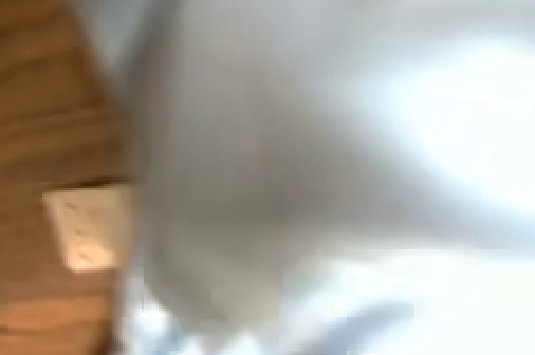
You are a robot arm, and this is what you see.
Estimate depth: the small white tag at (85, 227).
17.8 cm
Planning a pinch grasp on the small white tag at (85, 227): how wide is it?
2.1 cm
